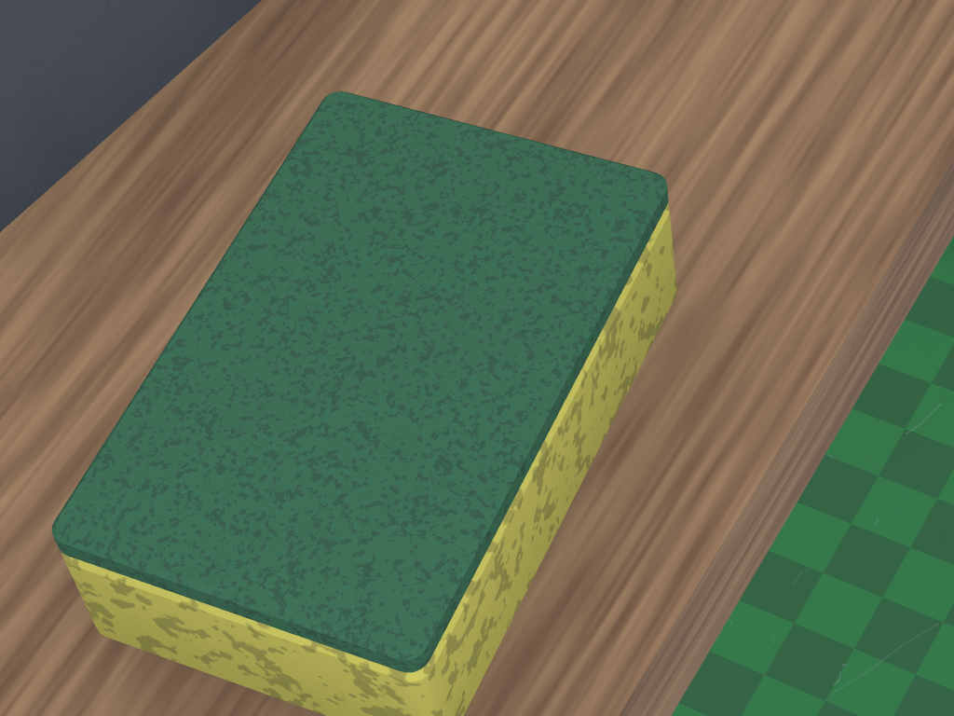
What's the range from the camera to the sponge near (375, 412) (millimetres)? Just the number. 436
What's the range from the camera to the spot at (15, 17) (millimetres)? Just the number. 492
What's the range from the camera to the spot at (573, 612) (millimetres)? Just the number. 447
